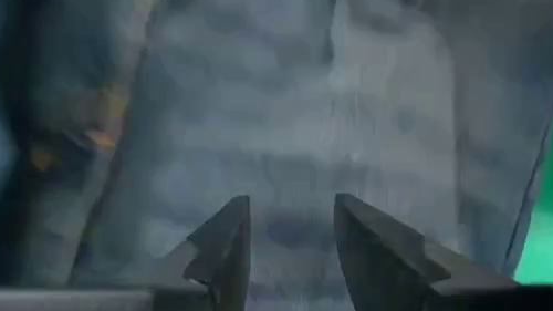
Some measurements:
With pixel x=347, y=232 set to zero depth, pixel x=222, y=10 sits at 6.4 centimetres.
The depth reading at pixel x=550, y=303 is 3.8 centimetres.
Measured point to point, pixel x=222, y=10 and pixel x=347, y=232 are 11.5 centimetres apart.
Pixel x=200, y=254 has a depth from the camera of 6.8 centimetres.
